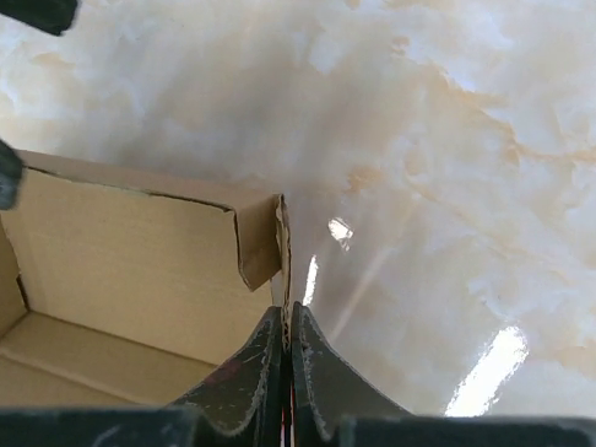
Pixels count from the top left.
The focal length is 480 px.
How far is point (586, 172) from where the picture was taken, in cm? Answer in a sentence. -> Point (586, 172) lies at roughly 18.5 centimeters from the camera.
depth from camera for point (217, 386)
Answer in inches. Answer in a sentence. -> Along the camera's viewing axis, point (217, 386) is 3.3 inches out.
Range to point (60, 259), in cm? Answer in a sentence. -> Seen from the camera, point (60, 259) lies at a depth of 19.5 centimeters.
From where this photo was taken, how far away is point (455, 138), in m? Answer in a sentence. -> Seen from the camera, point (455, 138) lies at a depth of 0.195 meters.
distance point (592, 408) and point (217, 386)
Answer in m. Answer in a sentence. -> From point (592, 408) to point (217, 386) it is 0.164 meters.
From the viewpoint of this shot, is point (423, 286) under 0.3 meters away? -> Yes.
